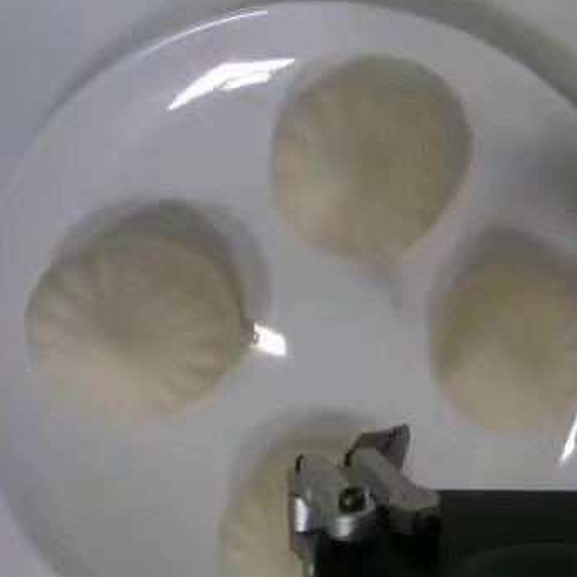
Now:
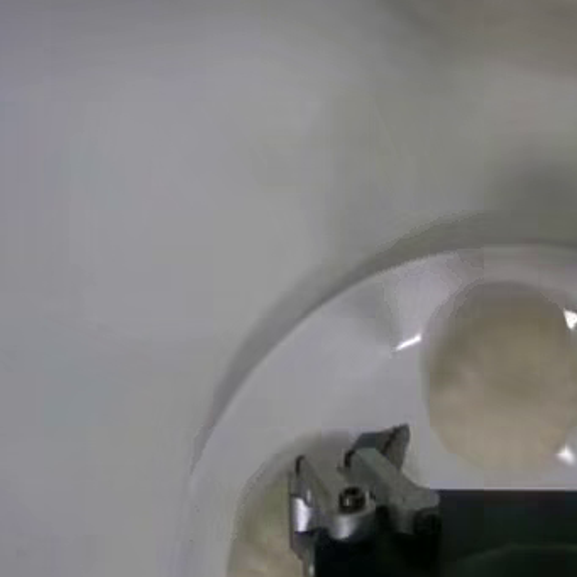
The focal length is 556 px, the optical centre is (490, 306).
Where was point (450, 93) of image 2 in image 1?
out of view
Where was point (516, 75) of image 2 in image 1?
out of view
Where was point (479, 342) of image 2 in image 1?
[342, 126]
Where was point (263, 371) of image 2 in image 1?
[82, 113]
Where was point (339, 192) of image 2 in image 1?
out of view
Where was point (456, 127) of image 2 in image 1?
out of view
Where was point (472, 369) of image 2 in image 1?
[332, 156]
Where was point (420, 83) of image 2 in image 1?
out of view
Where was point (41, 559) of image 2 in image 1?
out of view
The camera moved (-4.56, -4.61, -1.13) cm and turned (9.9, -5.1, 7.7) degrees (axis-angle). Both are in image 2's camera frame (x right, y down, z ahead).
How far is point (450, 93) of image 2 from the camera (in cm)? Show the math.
In image 1: out of view, so can't triangulate
Estimated depth: about 28.8 cm
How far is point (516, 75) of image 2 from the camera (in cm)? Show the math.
In image 1: out of view, so can't triangulate
Estimated depth: about 29.0 cm
